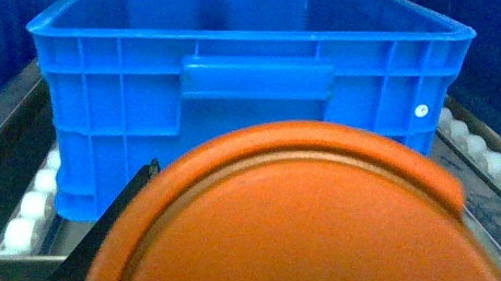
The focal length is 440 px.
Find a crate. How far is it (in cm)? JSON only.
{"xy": [247, 42], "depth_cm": 29.8}
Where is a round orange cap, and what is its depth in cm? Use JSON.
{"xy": [312, 244], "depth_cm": 7.9}
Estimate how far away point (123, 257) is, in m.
0.081
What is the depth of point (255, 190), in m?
0.086
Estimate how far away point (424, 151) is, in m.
0.354
